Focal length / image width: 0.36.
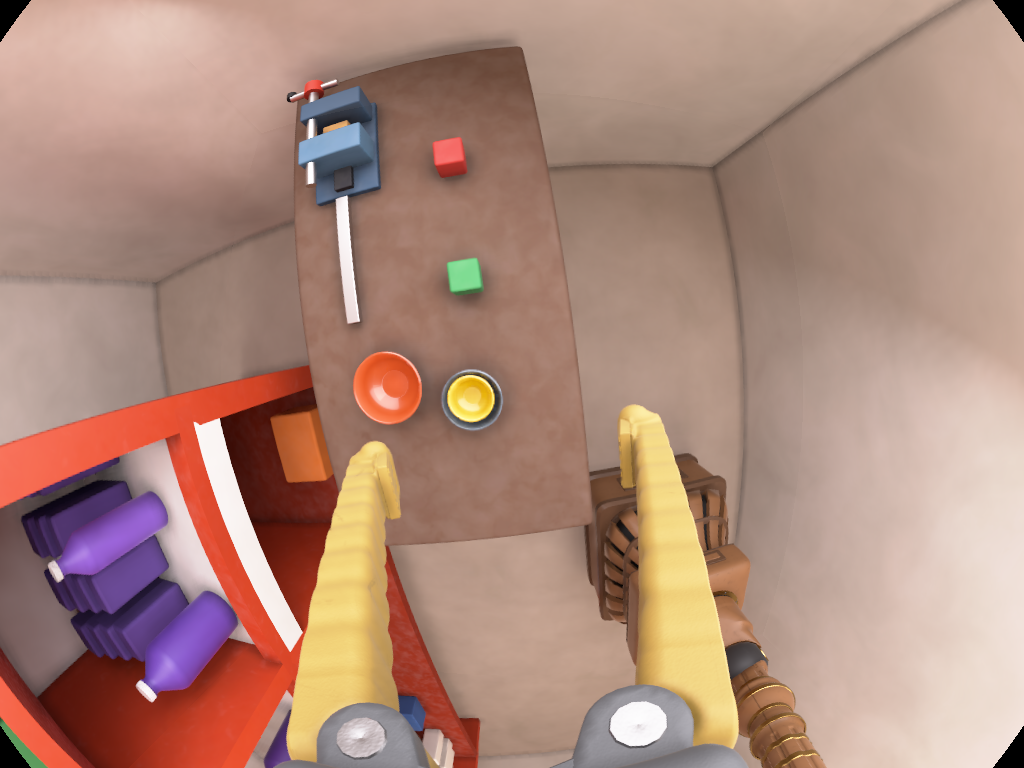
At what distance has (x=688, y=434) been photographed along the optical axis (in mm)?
1488

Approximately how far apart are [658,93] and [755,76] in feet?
0.987

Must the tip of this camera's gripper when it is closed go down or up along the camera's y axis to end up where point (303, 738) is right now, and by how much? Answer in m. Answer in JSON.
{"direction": "down", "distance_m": 0.021}

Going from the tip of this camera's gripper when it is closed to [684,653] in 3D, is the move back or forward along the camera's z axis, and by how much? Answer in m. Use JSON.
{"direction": "back", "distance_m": 0.176}

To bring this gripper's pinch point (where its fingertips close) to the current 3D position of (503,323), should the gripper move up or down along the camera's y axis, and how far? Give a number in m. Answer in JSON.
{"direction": "up", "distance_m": 0.147}

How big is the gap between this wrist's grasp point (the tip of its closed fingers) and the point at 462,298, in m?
0.438

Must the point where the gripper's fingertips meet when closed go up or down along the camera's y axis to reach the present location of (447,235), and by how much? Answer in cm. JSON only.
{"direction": "up", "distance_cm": 30.1}

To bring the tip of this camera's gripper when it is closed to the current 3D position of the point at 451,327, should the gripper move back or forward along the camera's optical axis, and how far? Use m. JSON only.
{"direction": "forward", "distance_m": 0.394}

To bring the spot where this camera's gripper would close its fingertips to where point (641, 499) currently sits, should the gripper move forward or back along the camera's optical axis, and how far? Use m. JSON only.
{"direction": "back", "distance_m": 0.107}

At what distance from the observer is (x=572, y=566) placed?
157.5 centimetres

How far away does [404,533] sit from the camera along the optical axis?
68.0cm

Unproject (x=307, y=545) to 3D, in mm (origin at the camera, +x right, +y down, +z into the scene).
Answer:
(-675, 533, 1016)

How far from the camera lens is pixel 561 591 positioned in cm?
159.7

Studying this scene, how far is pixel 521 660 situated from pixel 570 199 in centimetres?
231.2

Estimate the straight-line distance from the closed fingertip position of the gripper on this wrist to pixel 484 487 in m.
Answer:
0.463

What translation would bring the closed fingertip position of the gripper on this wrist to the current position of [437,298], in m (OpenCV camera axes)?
(-0.124, -0.191, 0.386)

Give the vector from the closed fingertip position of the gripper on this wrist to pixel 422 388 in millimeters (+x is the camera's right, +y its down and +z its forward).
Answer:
(-153, -37, 409)

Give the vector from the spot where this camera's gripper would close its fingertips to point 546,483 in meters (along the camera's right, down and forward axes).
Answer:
(0.068, 0.139, 0.437)

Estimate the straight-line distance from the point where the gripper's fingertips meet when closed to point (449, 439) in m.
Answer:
0.439

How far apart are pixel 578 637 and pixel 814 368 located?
5.607 feet
